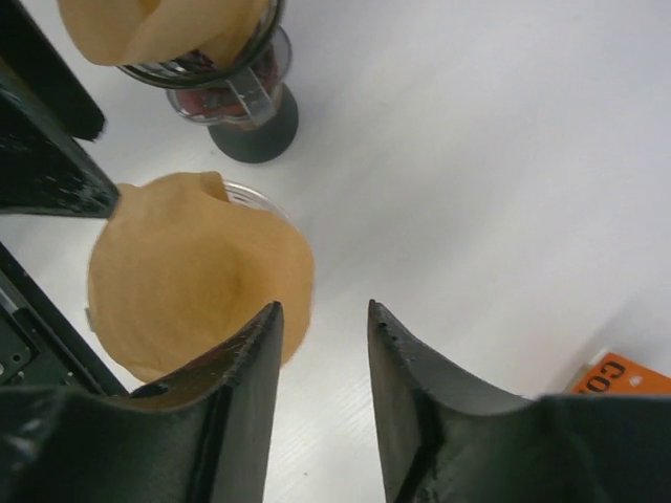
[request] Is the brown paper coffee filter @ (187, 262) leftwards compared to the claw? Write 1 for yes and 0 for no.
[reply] 1
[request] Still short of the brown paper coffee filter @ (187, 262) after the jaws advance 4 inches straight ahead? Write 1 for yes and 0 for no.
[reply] 0
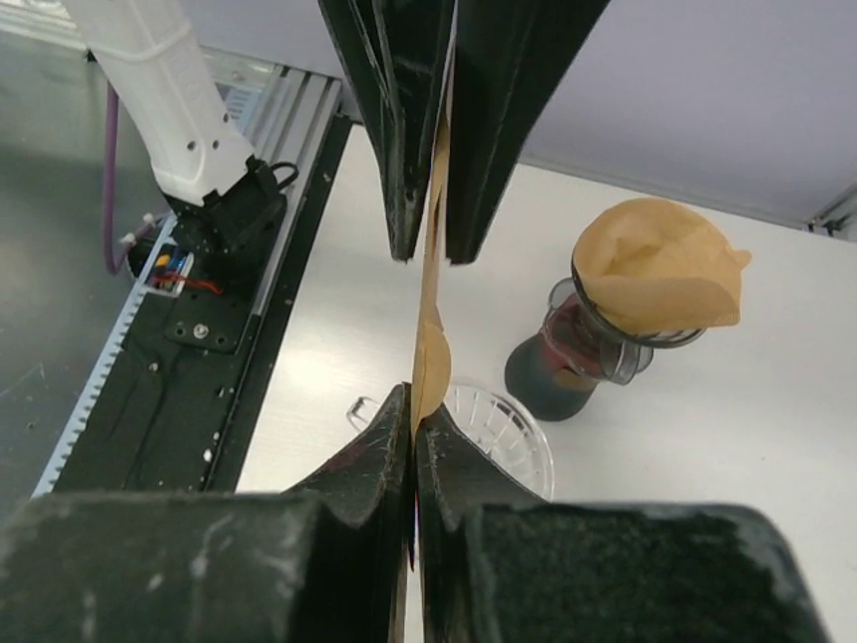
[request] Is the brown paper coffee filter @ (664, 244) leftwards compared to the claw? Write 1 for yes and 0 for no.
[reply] 0
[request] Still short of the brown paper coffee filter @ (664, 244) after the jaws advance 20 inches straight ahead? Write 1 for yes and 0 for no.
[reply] 0
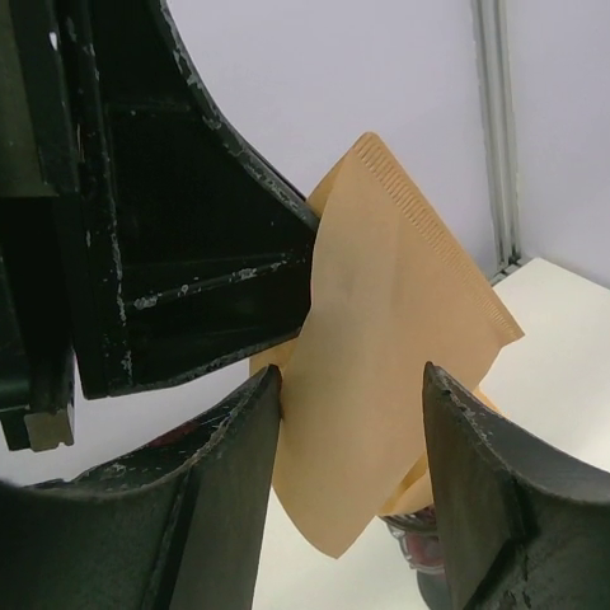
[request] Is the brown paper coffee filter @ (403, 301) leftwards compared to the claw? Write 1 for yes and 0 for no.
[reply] 0
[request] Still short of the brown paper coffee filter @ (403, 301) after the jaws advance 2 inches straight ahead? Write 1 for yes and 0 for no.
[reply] 0
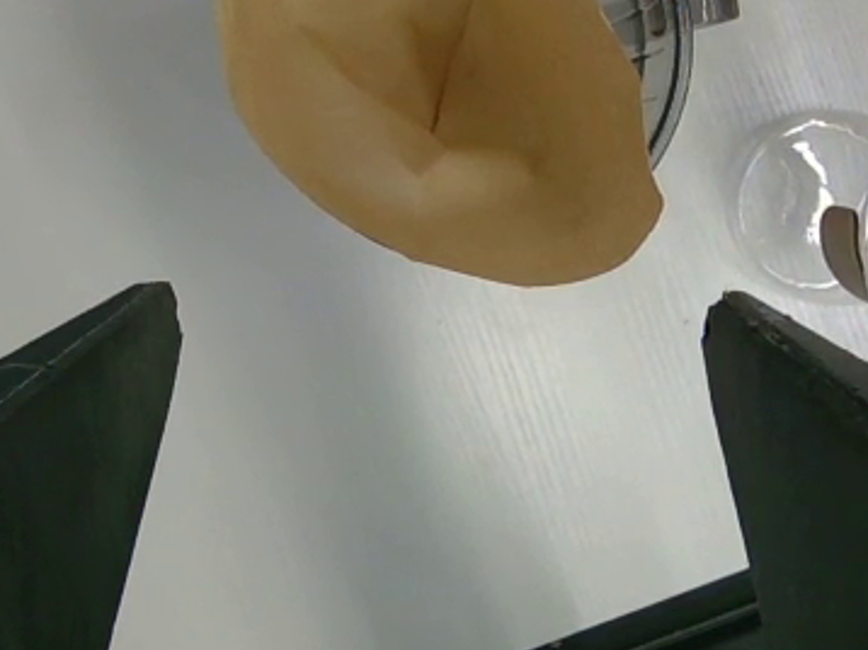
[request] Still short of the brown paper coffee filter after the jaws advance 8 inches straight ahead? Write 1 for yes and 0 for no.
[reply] 0
